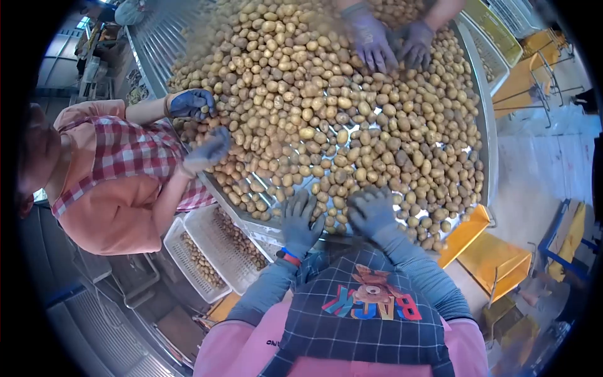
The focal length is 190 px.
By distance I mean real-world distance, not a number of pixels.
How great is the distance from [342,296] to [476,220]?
767mm

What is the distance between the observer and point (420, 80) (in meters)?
0.424

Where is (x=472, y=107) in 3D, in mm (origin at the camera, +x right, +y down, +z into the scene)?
(474, -222, 396)

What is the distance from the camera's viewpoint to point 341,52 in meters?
0.427

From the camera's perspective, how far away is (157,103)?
35.6cm

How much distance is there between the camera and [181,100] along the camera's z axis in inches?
14.65

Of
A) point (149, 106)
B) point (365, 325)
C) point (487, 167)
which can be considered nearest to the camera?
point (365, 325)

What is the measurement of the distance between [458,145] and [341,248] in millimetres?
434

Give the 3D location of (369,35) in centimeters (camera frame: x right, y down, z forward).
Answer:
(12.7, -33.0, 32.9)

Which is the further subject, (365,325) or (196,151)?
(196,151)

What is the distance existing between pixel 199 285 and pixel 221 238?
39.9 centimetres

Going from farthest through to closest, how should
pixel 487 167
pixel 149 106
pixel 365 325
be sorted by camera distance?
pixel 487 167 → pixel 149 106 → pixel 365 325

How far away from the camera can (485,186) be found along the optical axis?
429 millimetres

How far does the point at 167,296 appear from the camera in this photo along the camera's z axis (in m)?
1.609

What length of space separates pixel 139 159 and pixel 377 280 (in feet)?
1.817

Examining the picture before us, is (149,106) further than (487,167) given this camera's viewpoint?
No

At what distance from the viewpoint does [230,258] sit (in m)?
1.034

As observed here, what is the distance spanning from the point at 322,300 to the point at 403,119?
0.443 metres

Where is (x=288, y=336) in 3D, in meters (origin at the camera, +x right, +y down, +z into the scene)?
(-0.031, 0.194, 0.183)

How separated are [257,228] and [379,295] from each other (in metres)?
0.395

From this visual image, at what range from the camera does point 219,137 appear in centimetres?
41.5

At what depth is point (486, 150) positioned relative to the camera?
406 mm

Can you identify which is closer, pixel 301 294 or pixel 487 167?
pixel 301 294
